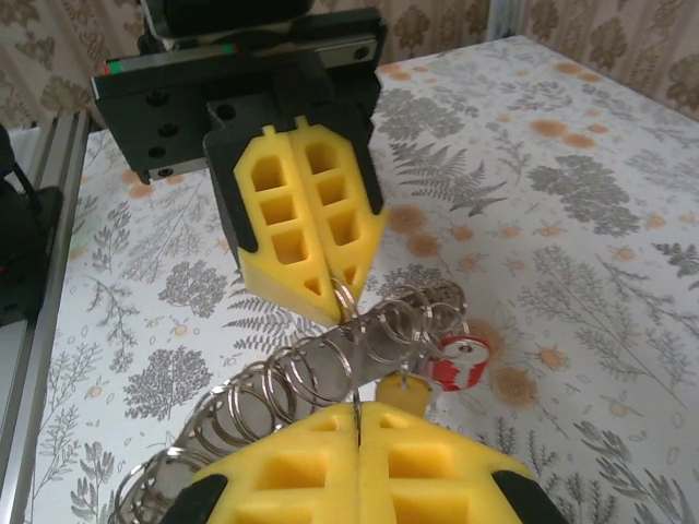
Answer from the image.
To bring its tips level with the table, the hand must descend 7 inches.
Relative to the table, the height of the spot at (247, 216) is 8 inches.
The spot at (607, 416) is 0 inches above the table.
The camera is 11 inches above the table.
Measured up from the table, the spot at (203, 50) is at 9 inches.
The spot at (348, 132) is 8 inches above the table.
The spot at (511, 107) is 0 inches above the table.
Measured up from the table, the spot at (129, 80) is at 9 inches.
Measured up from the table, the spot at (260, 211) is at 8 inches.
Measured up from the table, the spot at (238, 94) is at 8 inches.
